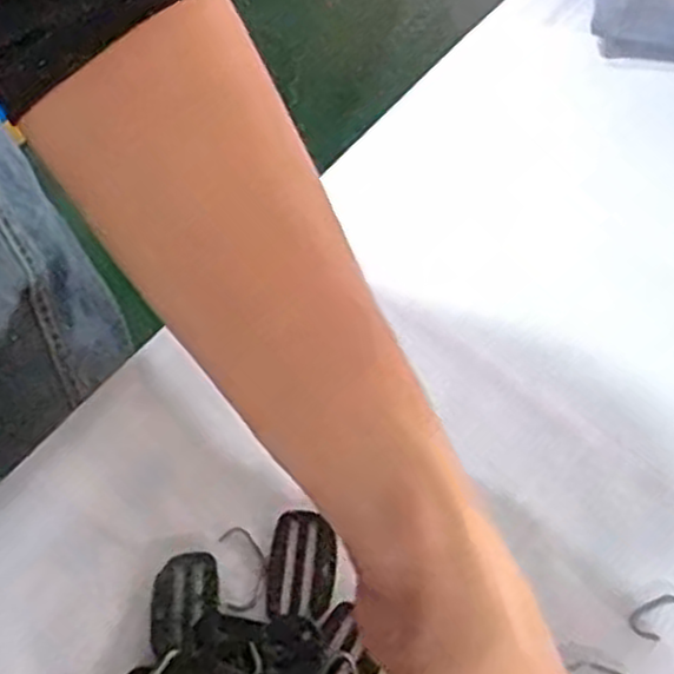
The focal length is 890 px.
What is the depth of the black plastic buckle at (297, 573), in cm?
37.1
